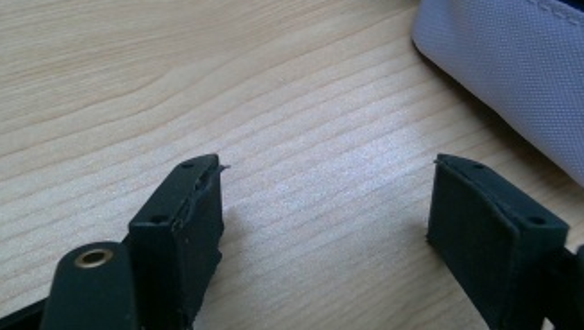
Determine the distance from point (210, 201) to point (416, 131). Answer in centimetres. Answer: 7.4 cm
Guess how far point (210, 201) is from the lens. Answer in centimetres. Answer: 8.3 cm
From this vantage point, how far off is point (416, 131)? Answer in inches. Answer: 5.0 in
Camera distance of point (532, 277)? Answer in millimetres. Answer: 66 mm
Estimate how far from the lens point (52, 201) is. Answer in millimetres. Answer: 112 mm
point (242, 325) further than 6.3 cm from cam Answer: Yes
